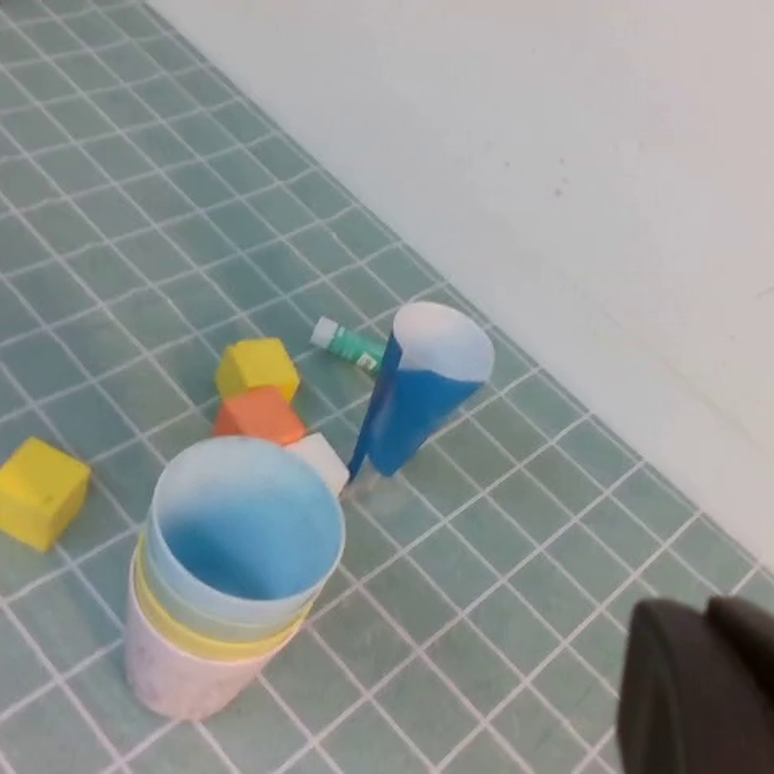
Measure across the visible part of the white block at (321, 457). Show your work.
Physical size ≈ 3.6 cm
Endpoints: (302, 439), (346, 482)
Size in pixels = sqrt((346 - 302)^2 + (482 - 439)^2) = 62 px
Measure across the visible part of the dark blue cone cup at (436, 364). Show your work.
Physical size ≈ 9.4 cm
Endpoints: (407, 460), (454, 309)
Size in pixels = sqrt((454 - 407)^2 + (460 - 309)^2) = 158 px
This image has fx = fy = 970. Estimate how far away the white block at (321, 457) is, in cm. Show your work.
Depth = focal length * physical size / size in pixels = 970 * 3.6 / 62 = 56.3 cm
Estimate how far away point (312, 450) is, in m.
0.569
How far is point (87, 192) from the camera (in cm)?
71.2
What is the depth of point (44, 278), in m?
0.642
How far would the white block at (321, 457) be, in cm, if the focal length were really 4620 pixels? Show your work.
Depth = focal length * physical size / size in pixels = 4620 * 3.6 / 62 = 268.3 cm
